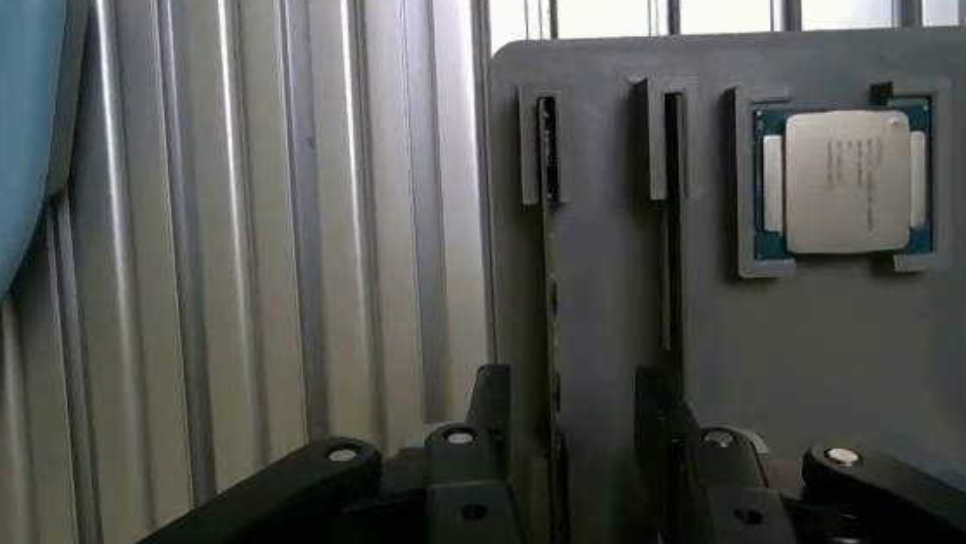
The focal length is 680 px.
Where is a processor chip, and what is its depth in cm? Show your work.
Location: (849, 158)
Endpoints: (849, 111), (849, 253)
Size in pixels = 253 - 111 = 142 px
Physical size ≈ 4.2 cm
Distance from the camera = focal length · physical size / size in pixels = 680 · 4.2 / 142 = 20.1 cm
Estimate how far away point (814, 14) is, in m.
0.220
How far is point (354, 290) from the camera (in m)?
0.226
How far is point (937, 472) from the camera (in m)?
0.218
